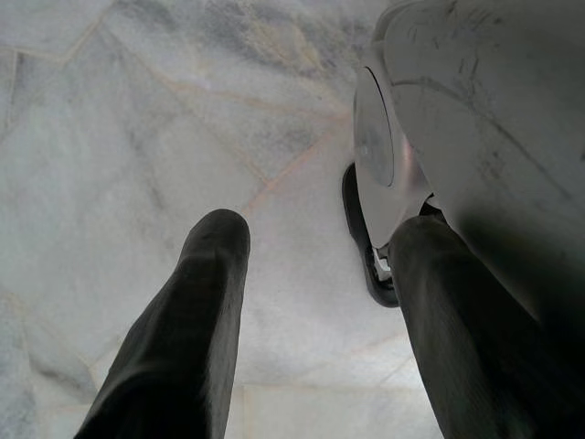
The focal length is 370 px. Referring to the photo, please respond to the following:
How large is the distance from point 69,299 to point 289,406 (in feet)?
1.220

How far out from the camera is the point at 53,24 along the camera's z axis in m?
0.504

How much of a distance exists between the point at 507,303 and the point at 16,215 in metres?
0.663

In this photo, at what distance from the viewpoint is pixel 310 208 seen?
1.691ft

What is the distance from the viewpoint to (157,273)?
547 millimetres

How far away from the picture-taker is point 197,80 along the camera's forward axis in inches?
19.80

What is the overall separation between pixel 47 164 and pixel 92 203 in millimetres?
85

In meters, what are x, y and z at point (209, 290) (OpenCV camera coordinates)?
(-0.016, 0.013, 0.068)

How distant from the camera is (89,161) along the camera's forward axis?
53.0 cm

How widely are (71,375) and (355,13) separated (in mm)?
672

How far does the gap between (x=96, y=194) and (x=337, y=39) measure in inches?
15.83

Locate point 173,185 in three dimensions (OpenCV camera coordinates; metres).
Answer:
(-0.174, -0.051, 0.526)

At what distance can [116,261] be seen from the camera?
0.549 meters

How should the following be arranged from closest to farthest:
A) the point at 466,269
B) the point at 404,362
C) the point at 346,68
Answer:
1. the point at 466,269
2. the point at 346,68
3. the point at 404,362

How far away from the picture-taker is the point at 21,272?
559 millimetres

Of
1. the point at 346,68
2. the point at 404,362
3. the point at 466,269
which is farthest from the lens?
the point at 404,362

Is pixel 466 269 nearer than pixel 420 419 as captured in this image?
Yes

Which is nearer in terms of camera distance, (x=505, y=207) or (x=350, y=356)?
(x=505, y=207)

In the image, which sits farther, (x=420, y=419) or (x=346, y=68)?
(x=420, y=419)

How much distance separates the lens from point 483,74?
0.270 ft

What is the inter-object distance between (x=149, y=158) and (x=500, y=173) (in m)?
0.517

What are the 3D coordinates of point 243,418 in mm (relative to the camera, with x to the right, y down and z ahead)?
(-79, 301, 563)

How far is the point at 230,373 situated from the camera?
85 millimetres
